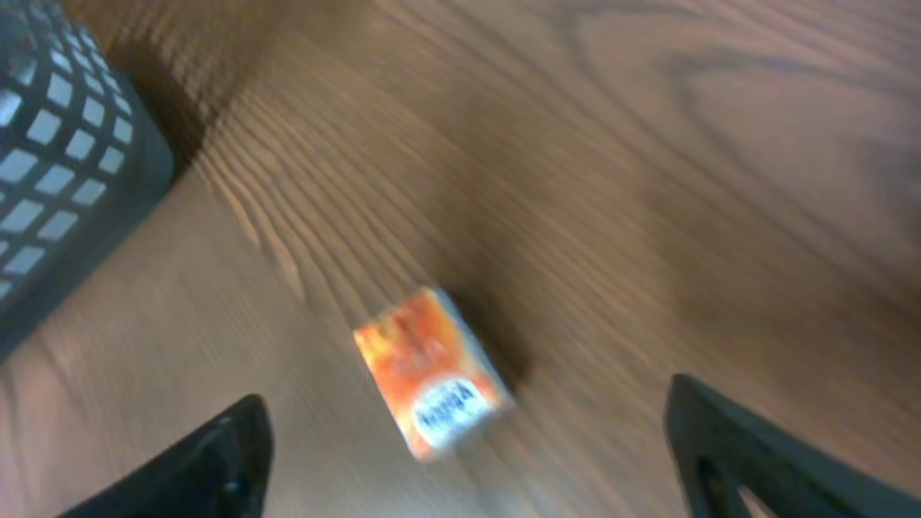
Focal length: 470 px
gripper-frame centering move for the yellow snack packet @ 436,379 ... 1 cm to the left / 8 cm down
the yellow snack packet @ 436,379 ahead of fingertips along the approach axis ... 11 cm
